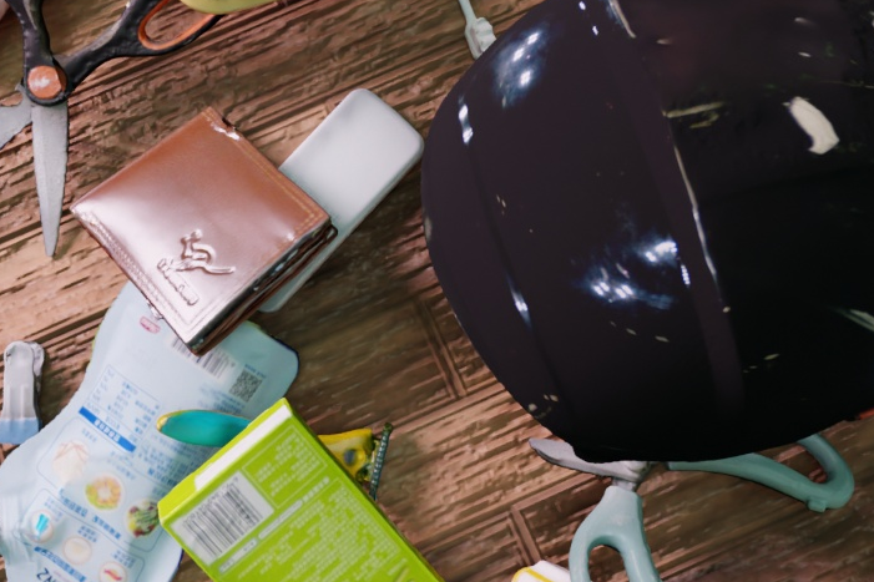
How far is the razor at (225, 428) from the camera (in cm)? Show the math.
Opposite edges: (158, 419), (382, 474)
Real size across the view ≈ 12.1 cm
Size in pixels = √((382 - 158)² + (474 - 419)²) = 231 px
Focal length ≈ 1140 px
Distance from the camera = focal length · real size / size in pixels = 1140 · 12.1 / 231 = 59.7 cm
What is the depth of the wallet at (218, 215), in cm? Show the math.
Opposite edges: (144, 152), (268, 298)
Real size across the view ≈ 10.3 cm
Size in pixels = √((268 - 144)² + (298 - 152)²) = 192 px
Distance from the camera = focal length · real size / size in pixels = 1140 · 10.3 / 192 = 61.2 cm
